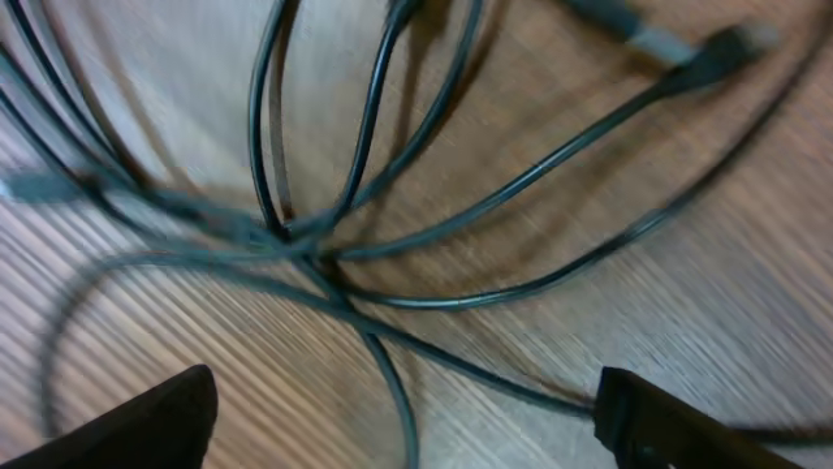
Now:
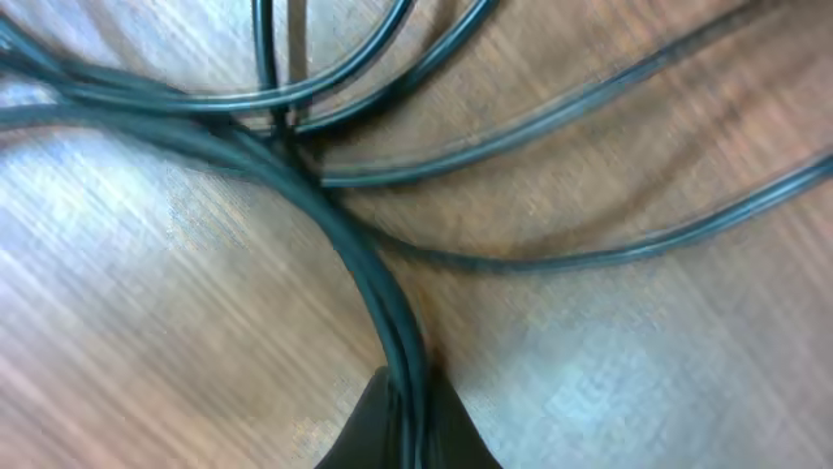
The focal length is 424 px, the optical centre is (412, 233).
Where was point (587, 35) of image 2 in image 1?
[573, 91]
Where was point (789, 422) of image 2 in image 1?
[765, 381]
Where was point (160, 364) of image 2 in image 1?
[273, 348]
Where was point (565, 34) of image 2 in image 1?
[556, 91]
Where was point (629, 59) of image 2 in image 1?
[607, 105]
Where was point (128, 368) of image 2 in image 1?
[250, 351]
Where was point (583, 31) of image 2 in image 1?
[570, 88]
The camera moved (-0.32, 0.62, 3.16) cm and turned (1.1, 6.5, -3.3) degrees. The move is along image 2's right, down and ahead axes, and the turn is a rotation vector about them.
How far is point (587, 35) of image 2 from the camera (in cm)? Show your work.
In image 1: (573, 91)
Lens distortion: small
Without the rotation = (573, 91) rotated by (-1.1, -6.5, 3.3) degrees = (527, 113)
Shift in y = 113 - 35 = 78 px
Pixels from centre = 113 - 233 = -120 px
Depth = (focal length · move down - pixels from centre · move ahead) / shift = (424 · 0.62 - (-120) · 3.16) / 78 = (262.88 - (-379.2)) / 78 = 642.08 / 78 = 8.2 cm
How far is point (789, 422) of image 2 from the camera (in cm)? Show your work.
In image 1: (765, 381)
Lens distortion: small
Without the rotation = (765, 381) rotated by (-1.1, -6.5, 3.3) degrees = (684, 395)
Shift in x = 684 - 789 = -105 px
Pixels from centre = 684 - 412 = 272 px
Depth = (focal length · move right - pixels from centre · move ahead) / shift = (424 · (-0.32) - 272 · 3.16) / (-105) = (-135.68 - 859.52) / (-105) = -995.2 / (-105) = 9.5 cm
